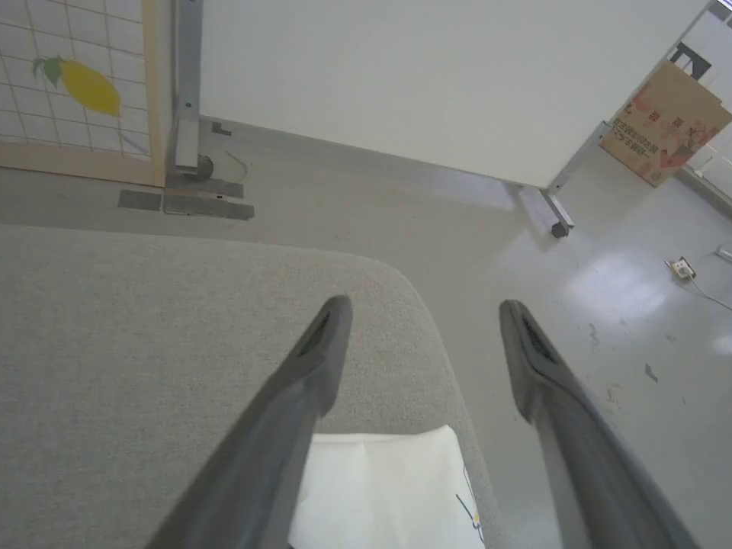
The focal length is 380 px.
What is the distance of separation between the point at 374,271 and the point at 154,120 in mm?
565

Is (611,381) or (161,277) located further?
(611,381)

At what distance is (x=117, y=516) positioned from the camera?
216 millimetres

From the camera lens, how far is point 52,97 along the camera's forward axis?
66.4 cm

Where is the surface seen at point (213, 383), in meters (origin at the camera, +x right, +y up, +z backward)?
(-0.107, -0.077, -0.280)

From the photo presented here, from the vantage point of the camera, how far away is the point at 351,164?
114.1cm

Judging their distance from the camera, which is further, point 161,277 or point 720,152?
point 720,152

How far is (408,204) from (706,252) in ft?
5.358

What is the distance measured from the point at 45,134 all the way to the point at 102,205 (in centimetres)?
14.7

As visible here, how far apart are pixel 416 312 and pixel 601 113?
1080mm

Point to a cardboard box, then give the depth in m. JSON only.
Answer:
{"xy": [667, 123], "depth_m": 1.799}

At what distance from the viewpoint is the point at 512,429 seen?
2.482ft

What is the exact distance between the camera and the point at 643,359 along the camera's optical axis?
101.5cm

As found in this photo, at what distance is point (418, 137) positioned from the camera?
1.050 metres

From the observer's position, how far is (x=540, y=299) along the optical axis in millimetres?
1035

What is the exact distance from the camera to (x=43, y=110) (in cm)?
67.8

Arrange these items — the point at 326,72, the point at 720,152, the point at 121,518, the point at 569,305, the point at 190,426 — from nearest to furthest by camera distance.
the point at 121,518
the point at 190,426
the point at 326,72
the point at 569,305
the point at 720,152

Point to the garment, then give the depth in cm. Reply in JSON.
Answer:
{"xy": [380, 488], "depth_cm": 27.5}

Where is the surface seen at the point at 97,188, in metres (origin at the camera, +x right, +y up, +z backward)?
(-0.529, 0.170, -0.794)
